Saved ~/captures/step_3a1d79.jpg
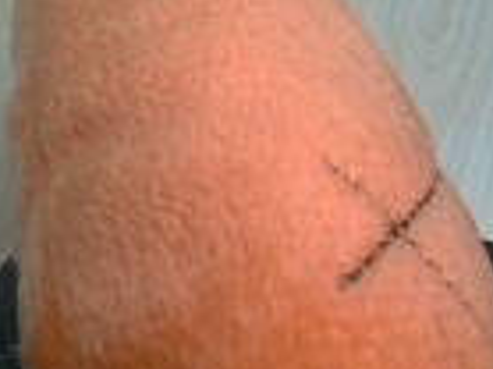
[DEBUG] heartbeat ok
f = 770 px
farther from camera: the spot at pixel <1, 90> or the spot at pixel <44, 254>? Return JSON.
{"value": "spot at pixel <1, 90>"}

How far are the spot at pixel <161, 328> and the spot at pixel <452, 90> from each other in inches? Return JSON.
{"value_in": 7.8}

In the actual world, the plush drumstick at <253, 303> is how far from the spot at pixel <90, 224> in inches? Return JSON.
{"value_in": 0.6}

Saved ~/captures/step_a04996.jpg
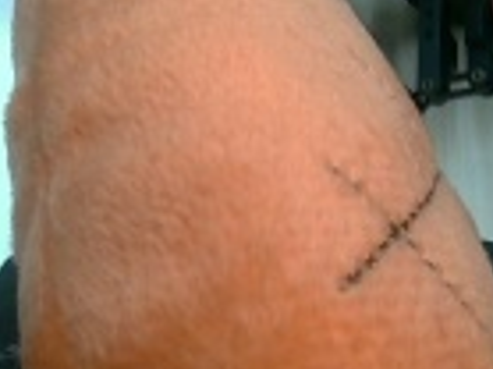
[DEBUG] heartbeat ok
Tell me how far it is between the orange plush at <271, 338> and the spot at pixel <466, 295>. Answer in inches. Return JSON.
{"value_in": 0.8}

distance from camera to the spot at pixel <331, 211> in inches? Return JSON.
{"value_in": 2.6}

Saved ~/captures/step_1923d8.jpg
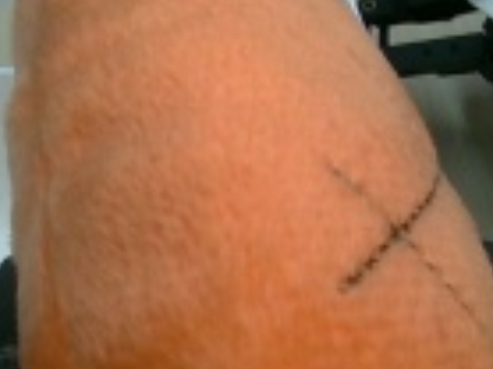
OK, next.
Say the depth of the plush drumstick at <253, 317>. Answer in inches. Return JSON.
{"value_in": 2.4}

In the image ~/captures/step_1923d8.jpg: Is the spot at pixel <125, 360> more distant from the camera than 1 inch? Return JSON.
{"value": true}

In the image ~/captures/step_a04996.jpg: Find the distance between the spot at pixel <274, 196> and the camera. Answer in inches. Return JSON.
{"value_in": 2.6}

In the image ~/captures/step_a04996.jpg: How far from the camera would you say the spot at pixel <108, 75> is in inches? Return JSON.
{"value_in": 2.8}

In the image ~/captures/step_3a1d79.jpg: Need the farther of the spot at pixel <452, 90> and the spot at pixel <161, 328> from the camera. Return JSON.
{"value": "spot at pixel <452, 90>"}

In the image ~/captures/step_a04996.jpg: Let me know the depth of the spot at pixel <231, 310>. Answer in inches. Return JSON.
{"value_in": 2.4}

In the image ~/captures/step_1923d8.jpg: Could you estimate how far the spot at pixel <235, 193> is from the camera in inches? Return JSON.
{"value_in": 2.5}

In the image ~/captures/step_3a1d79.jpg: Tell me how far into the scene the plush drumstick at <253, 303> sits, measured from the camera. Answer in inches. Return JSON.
{"value_in": 2.4}

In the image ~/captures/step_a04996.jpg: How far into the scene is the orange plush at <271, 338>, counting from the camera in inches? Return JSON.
{"value_in": 2.4}

